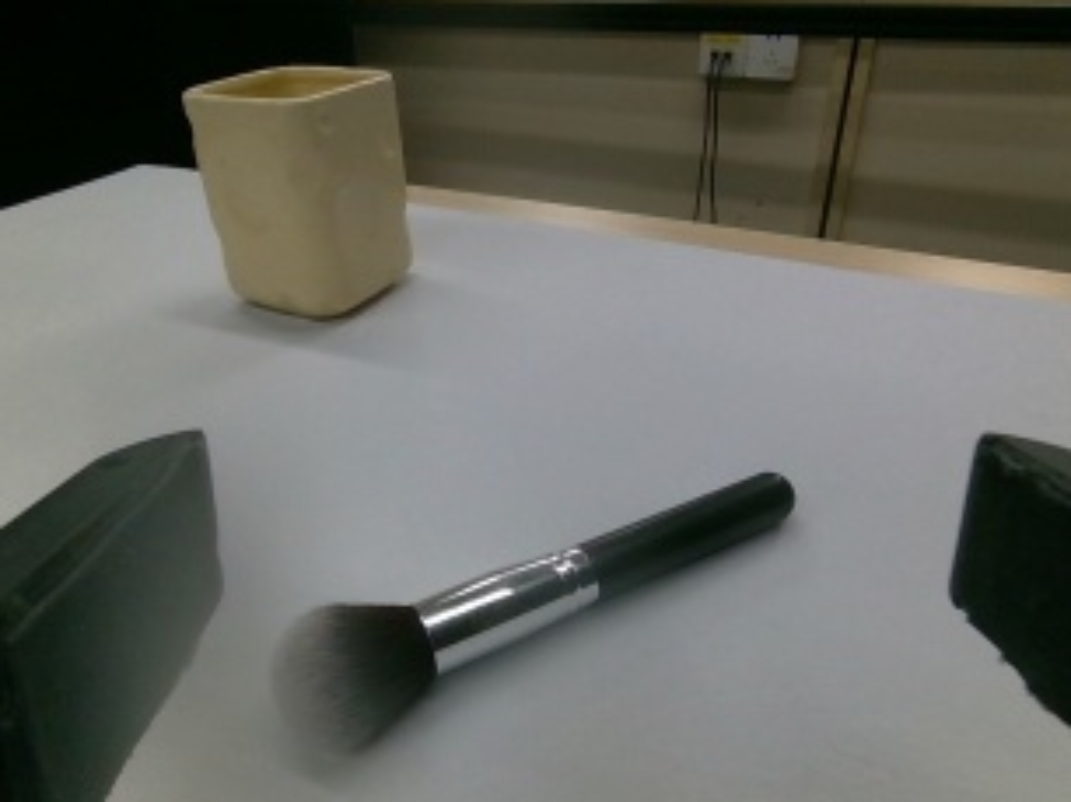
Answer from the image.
Check whether the cup measures more than 6 inches from side to side.
Answer: Nope.
Please estimate how far the cup at x=295, y=127 lies from the makeup brush at x=362, y=653. I need it in inches.
Answer: About 9.5 inches.
Can you tell me which is farther away, the makeup brush at x=362, y=653 or the cup?
Answer: The cup.
